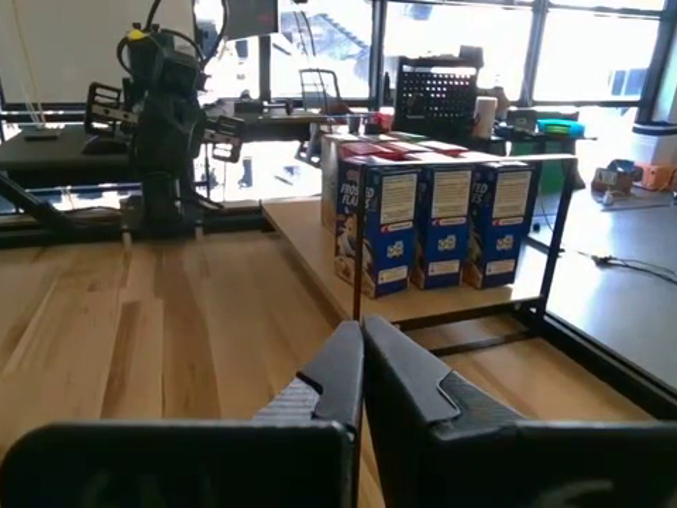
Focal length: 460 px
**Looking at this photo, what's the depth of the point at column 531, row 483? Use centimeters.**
Depth: 3.7 centimeters.

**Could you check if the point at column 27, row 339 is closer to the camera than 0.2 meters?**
Nope.

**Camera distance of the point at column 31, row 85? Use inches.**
That's 108.5 inches.

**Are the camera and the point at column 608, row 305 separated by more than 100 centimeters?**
Yep.

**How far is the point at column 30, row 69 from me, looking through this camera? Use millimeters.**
I'd estimate 2724 millimeters.

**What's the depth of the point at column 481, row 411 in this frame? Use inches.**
2.4 inches, roughly.

